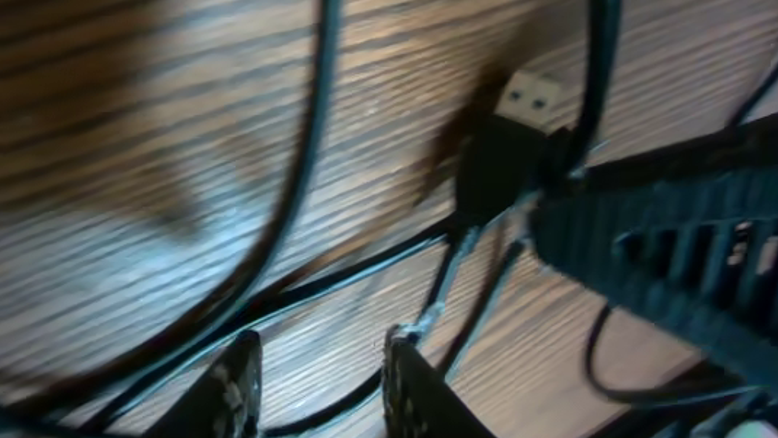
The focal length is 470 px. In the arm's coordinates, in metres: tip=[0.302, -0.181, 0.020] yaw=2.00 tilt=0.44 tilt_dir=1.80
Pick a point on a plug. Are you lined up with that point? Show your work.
Plug: pixel (505, 147)
Where the gripper would land: (276, 268)
Error right in the picture ≈ 0.054 m
Error up in the picture ≈ 0.029 m
Picture right, in the arm's axes = (cos(yaw), sin(yaw)) = (cos(2.00), sin(2.00)) = (-0.416, 0.909)
Picture up, in the arm's axes = (-sin(yaw), cos(yaw)) = (-0.909, -0.416)
Move = error right * picture right + error up * picture up = 0.054 * (-0.416, 0.909) + 0.029 * (-0.909, -0.416) = (-0.049, 0.037) m
Goal = tip + move = (0.302, -0.181) + (-0.049, 0.037) = (0.253, -0.144) m
Length of the move = sqrt((-0.049)^2 + 0.037^2) = 0.061 m
Lined up (within 0.02 m)? 0.061 >= 0.02, so no
